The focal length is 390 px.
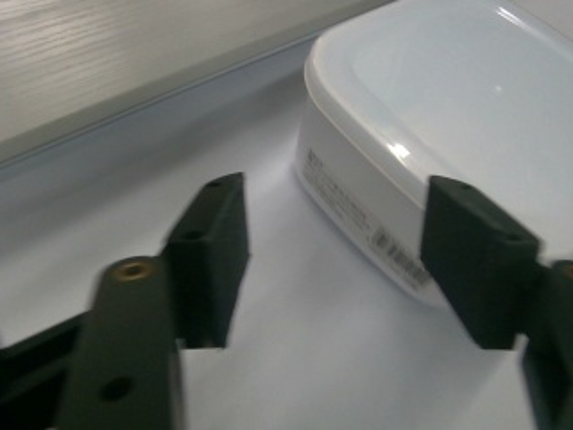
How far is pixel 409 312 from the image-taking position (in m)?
0.158

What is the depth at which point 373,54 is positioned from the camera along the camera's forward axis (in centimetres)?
14.3

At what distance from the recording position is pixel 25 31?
0.189 m

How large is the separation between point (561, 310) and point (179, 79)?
0.602ft

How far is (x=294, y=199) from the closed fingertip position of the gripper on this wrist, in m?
0.070

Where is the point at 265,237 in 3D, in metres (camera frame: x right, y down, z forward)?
(-0.008, 0.010, 0.167)

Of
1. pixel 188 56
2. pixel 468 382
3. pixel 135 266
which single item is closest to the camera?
pixel 135 266

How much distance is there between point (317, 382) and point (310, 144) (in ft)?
0.289

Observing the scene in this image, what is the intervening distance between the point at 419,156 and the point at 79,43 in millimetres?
169

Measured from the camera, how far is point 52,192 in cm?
16.4

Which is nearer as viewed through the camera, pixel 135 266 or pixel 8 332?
pixel 135 266

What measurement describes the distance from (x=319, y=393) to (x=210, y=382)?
0.126 ft

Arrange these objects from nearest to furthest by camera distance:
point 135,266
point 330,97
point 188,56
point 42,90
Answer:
point 135,266 → point 330,97 → point 42,90 → point 188,56

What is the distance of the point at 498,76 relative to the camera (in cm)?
15.8

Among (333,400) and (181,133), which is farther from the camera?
(181,133)

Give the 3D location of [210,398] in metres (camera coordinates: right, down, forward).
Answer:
(-0.025, 0.062, 0.132)

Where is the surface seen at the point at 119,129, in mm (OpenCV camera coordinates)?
(-77, -40, 185)

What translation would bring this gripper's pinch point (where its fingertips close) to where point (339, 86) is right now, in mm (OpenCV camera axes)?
(1, -44, 17)

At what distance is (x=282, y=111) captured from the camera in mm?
207

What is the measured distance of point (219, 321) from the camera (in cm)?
8.1

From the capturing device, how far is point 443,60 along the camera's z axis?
15.5 cm

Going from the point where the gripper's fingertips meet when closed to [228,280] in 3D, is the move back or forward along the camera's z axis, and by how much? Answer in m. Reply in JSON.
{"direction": "back", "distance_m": 0.024}

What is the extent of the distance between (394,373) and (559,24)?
0.328 metres

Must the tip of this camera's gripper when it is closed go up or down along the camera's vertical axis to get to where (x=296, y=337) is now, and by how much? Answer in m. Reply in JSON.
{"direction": "down", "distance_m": 0.044}

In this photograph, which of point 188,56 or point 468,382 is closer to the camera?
point 468,382

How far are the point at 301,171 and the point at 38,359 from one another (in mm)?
122

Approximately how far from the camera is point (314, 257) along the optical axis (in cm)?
16.5
